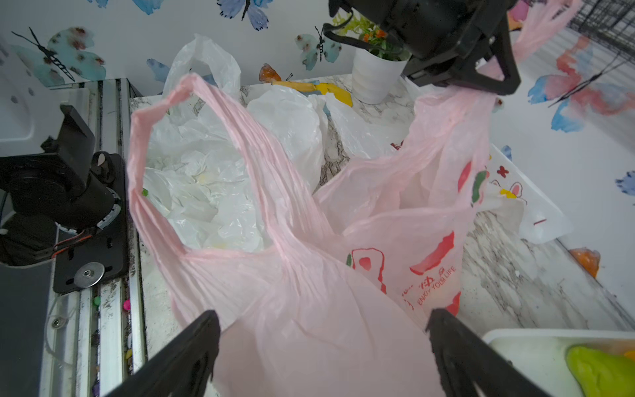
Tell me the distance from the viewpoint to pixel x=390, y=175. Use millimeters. 233 mm
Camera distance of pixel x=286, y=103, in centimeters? 29.5 cm
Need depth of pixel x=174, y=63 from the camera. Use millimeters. 368 mm
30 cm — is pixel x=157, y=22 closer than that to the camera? No
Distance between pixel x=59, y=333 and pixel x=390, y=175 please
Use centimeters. 40.2 cm
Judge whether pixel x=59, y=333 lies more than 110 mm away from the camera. Yes
